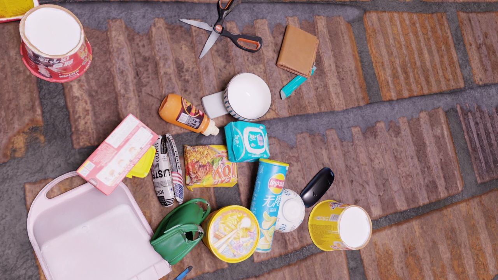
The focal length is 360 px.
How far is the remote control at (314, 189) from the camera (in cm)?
96.9
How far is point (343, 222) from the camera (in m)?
0.873
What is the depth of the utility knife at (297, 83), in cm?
100.4
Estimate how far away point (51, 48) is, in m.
0.667
